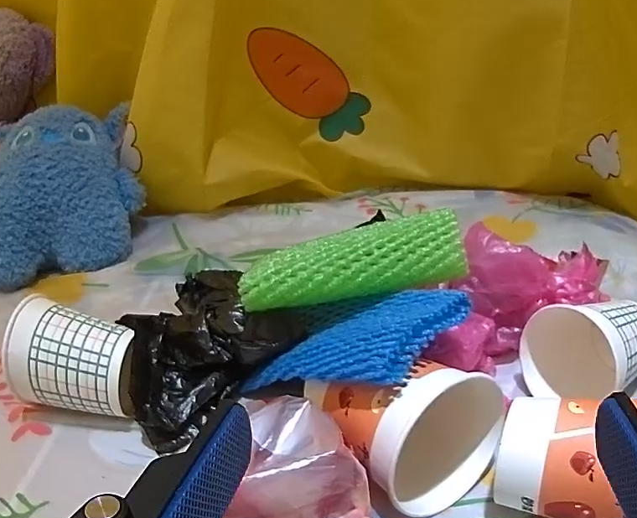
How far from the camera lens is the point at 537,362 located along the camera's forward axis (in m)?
0.28

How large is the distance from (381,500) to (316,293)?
10.8 cm

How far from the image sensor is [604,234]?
459 millimetres

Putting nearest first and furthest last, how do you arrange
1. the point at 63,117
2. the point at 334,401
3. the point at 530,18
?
1. the point at 334,401
2. the point at 530,18
3. the point at 63,117

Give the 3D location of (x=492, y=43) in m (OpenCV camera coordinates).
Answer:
(0.166, -0.220, 0.460)

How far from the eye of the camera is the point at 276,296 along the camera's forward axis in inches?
10.30

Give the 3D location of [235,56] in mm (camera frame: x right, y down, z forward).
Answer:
(-96, -215, 516)

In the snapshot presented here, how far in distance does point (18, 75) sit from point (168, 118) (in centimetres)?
23.9

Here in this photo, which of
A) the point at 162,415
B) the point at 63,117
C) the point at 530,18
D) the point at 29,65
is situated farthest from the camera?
the point at 29,65

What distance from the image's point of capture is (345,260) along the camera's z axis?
0.858 feet

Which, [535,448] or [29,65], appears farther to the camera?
[29,65]

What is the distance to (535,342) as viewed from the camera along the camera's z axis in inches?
11.05

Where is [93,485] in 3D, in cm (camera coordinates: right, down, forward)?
(-12.4, 11.5, 23.2)

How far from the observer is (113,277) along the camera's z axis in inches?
17.24

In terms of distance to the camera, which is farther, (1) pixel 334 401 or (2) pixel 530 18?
(2) pixel 530 18

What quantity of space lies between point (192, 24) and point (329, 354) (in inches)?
13.93

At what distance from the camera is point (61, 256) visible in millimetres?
444

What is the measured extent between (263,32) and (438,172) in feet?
0.84

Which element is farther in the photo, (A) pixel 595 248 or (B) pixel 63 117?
(B) pixel 63 117

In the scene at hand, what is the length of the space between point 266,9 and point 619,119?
0.41 meters

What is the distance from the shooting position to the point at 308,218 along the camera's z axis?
0.53 meters

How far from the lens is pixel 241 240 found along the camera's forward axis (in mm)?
496

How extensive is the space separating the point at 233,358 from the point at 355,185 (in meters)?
0.36
